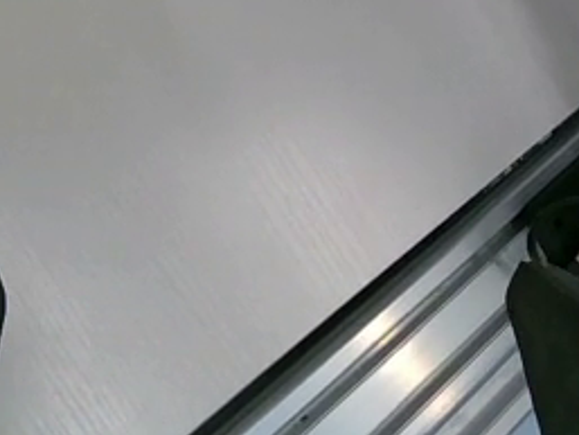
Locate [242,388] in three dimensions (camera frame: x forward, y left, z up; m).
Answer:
(0.372, 0.020, -0.071)

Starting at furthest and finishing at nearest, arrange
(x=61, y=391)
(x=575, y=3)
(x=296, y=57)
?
(x=575, y=3)
(x=296, y=57)
(x=61, y=391)

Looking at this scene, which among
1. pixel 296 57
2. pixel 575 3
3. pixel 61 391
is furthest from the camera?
pixel 575 3

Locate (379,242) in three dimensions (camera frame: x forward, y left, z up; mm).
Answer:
(412, -42, -11)

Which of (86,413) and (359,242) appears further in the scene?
(359,242)

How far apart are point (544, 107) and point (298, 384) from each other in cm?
20.6

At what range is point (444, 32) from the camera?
44.8cm

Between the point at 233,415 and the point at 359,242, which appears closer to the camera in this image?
the point at 233,415

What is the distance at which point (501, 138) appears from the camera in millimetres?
455

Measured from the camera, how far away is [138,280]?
35.7 cm

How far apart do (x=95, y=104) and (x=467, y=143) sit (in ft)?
0.624

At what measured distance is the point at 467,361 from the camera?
0.426 m

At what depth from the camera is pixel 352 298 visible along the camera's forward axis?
40.3 centimetres

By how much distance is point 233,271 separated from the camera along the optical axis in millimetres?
377

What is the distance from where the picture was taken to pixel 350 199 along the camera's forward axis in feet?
1.339

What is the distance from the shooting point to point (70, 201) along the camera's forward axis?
1.145 feet

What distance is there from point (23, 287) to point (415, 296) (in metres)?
0.181

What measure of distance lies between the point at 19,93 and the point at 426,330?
8.36 inches

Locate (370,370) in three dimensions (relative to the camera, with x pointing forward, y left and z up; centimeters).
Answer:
(40.1, -3.6, -6.9)

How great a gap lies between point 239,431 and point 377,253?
10.4 centimetres

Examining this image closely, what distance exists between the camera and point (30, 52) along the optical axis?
349 mm

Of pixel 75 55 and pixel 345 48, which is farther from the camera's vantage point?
pixel 345 48

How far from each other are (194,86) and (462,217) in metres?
0.151
